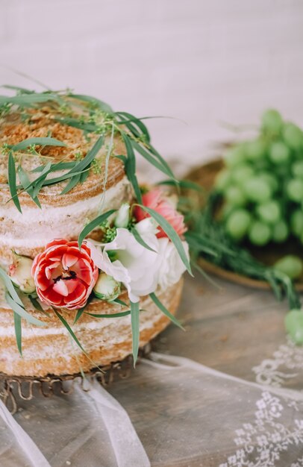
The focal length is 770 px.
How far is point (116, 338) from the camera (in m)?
0.510
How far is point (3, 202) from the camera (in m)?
0.484
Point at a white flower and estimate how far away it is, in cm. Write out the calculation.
Location: (131, 259)
Opposite edges: (120, 228), (144, 295)
Apparent span = √((144 - 120)² + (295 - 228)²) = 71 px
Real span ≈ 4.6 cm
Distance from the camera = focal length · real span / apparent span = 770 · 4.6 / 71 = 49.9 cm
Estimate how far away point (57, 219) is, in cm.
48.9
